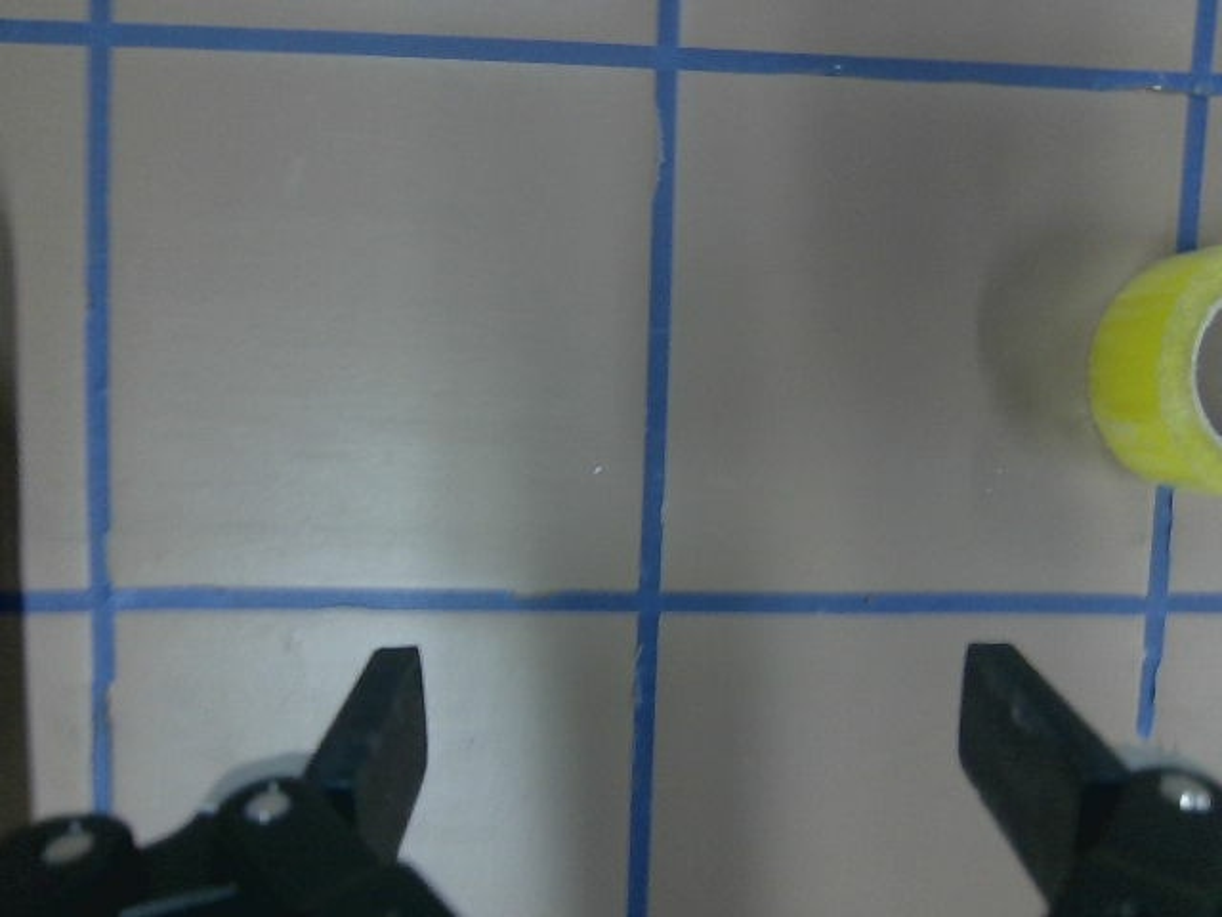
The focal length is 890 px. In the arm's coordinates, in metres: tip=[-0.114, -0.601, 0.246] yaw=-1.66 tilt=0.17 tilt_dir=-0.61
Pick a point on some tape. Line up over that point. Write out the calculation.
Tape: at (1156, 381)
Going straight down, the gripper lands at: (621, 508)
Gap right in the picture ≈ 0.216 m
Gap up in the picture ≈ 0.052 m
Picture right, in the arm's axes = (cos(yaw), sin(yaw)) = (cos(-1.66), sin(-1.66)) = (-0.089, -0.996)
Picture up, in the arm's axes = (-sin(yaw), cos(yaw)) = (0.996, -0.089)
Move = gap right × picture right + gap up × picture up = 0.216 × (-0.089, -0.996) + 0.052 × (0.996, -0.089) = (0.033, -0.220) m
Goal = tip + move = (-0.114, -0.601) + (0.033, -0.220) = (-0.081, -0.821) m
Distance to move = √(0.033² + (-0.220)²) = 0.222 m
Already lined up (within 0.02 m)? 0.222 ≥ 0.02, so no
